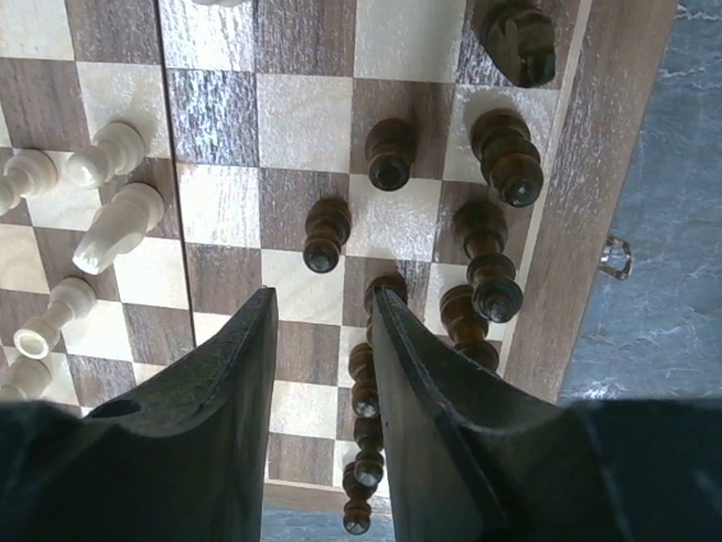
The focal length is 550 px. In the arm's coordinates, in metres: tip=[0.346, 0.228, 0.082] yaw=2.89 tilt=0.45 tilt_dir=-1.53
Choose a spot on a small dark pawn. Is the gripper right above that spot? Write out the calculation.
Small dark pawn: pixel (391, 138)
Spot straight below the gripper: (332, 269)
Error right in the image: about 0.016 m
Error up in the image: about 0.036 m
Image right, in the arm's axes = (cos(yaw), sin(yaw)) = (cos(2.89), sin(2.89)) = (-0.969, 0.249)
Image up, in the arm's axes = (-sin(yaw), cos(yaw)) = (-0.249, -0.969)
Move = error right * image right + error up * image up = 0.016 * (-0.969, 0.249) + 0.036 * (-0.249, -0.969) = (-0.024, -0.031) m
Target = tip + move = (0.346, 0.228) + (-0.024, -0.031) = (0.322, 0.197) m
Distance to move = sqrt((-0.024)^2 + (-0.031)^2) = 0.039 m
Lined up (within 0.02 m)? 0.039 >= 0.02, so no
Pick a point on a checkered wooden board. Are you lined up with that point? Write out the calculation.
Checkered wooden board: pixel (30, 49)
Spot straight below the gripper: (332, 269)
Error right in the image: about -0.099 m
Error up in the image: about 0.060 m
Image right, in the arm's axes = (cos(yaw), sin(yaw)) = (cos(2.89), sin(2.89)) = (-0.969, 0.249)
Image up, in the arm's axes = (-sin(yaw), cos(yaw)) = (-0.249, -0.969)
Move = error right * image right + error up * image up = -0.099 * (-0.969, 0.249) + 0.060 * (-0.249, -0.969) = (0.081, -0.083) m
Target = tip + move = (0.346, 0.228) + (0.081, -0.083) = (0.427, 0.145) m
Distance to move = sqrt(0.081^2 + (-0.083)^2) = 0.116 m
Lined up (within 0.02 m)? 0.116 >= 0.02, so no
